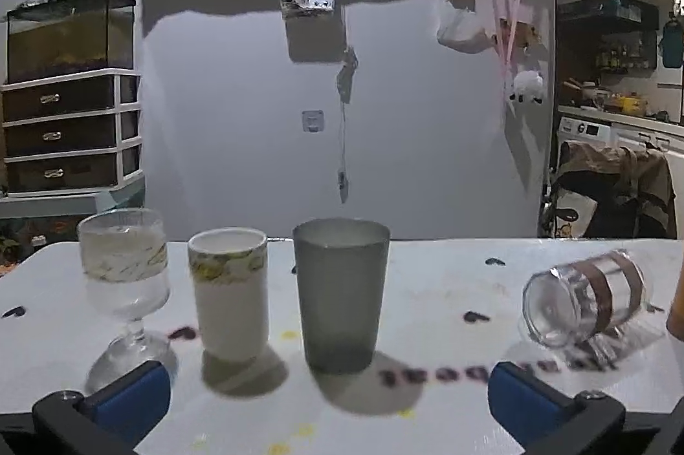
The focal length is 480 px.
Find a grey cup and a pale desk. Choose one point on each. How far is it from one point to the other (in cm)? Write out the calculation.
Grey cup: at (340, 295), depth ~ 35.5 cm
Pale desk: at (433, 435), depth ~ 30.5 cm
Gap across the image ~ 11.1 cm
Depth gap = 35.5 - 30.5 = 5.0 cm
Total distance = sqrt(gap across the image**2 + depth gap**2) = sqrt(11.1**2 + 5.0**2) = 12.2 cm
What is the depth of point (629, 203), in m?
1.23
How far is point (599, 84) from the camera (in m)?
3.01
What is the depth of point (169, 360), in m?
0.39
